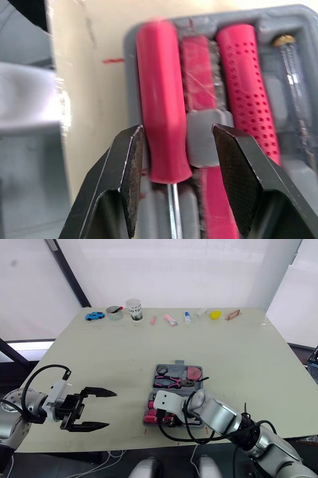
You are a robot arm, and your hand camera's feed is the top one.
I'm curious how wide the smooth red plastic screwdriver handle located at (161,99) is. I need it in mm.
23mm
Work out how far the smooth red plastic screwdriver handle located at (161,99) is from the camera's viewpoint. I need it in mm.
98mm
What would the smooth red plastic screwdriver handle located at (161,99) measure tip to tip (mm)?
84mm
